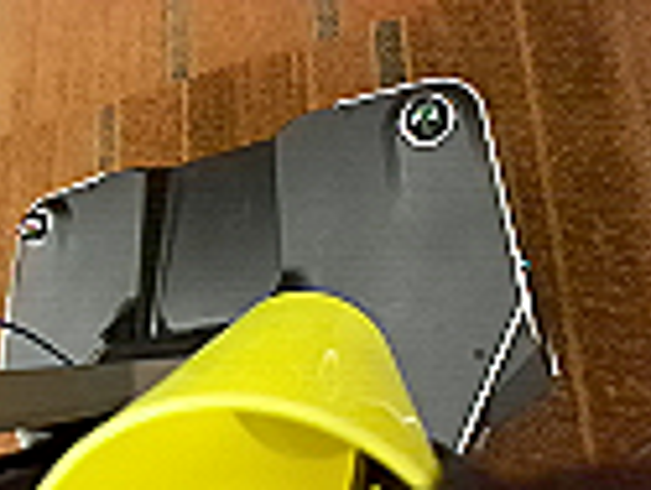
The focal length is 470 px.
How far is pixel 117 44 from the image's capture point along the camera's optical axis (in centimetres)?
105.3

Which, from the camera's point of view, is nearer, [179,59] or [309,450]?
[309,450]

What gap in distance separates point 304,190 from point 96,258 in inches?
11.63

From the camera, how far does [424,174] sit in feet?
1.520

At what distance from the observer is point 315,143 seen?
20.45 inches

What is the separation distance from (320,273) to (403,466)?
408mm

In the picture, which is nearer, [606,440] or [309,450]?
[309,450]

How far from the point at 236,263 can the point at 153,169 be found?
0.187 meters

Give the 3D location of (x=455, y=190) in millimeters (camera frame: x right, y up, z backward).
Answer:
(124, 52, -449)

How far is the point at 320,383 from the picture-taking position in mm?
105

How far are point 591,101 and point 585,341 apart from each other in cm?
34.5

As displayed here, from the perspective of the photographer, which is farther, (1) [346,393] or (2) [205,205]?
(2) [205,205]

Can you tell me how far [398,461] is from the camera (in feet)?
0.267

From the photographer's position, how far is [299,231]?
50.6 cm

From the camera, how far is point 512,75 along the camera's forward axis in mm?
727

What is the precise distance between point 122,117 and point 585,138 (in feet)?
2.913

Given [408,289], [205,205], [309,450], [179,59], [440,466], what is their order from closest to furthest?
[440,466] → [309,450] → [408,289] → [205,205] → [179,59]

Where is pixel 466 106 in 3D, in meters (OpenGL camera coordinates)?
(0.138, 0.136, -0.461)

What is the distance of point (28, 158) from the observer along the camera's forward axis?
110.5cm

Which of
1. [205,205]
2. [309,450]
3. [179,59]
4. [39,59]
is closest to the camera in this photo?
[309,450]

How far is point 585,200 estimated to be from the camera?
66.5 cm

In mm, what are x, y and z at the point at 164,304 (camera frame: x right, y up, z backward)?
(-196, -73, -573)

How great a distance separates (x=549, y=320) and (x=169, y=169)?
1.842 feet
